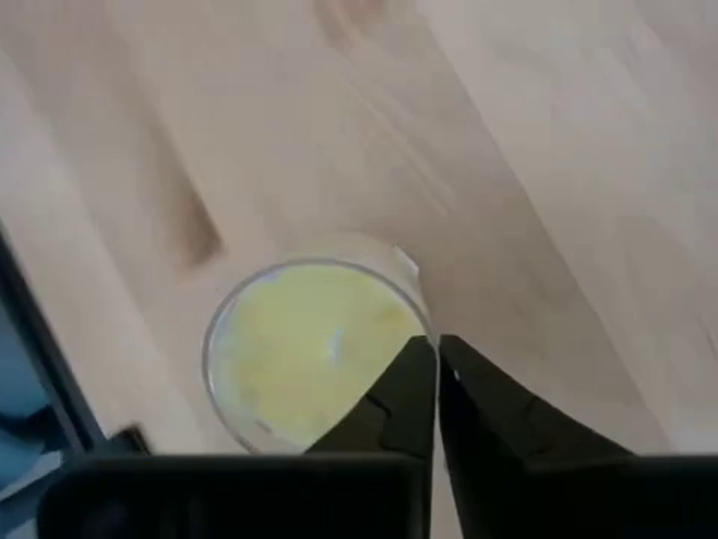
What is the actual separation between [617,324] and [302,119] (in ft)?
0.387

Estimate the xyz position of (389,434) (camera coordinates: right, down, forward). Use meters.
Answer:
(0.004, 0.021, 0.062)

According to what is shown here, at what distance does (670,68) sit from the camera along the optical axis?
12.3cm

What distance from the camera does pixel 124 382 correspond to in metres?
0.206

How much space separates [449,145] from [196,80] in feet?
0.320

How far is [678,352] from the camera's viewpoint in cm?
12.8

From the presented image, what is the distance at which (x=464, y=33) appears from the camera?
14.3cm

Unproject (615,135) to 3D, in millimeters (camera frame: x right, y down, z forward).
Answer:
(71, -37, 130)

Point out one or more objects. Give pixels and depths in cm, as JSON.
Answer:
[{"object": "yellow candle jar", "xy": [311, 348], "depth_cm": 13.6}]

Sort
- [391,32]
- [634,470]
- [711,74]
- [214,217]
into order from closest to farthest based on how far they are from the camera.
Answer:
[634,470] → [711,74] → [391,32] → [214,217]

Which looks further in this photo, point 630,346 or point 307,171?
point 307,171

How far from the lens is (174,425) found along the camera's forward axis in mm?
198

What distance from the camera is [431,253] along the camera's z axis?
0.152m

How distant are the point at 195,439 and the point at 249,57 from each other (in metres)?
0.146

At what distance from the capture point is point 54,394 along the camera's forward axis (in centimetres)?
21.3

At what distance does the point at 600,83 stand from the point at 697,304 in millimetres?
66

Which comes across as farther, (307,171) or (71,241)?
(71,241)

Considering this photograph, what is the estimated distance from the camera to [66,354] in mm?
217
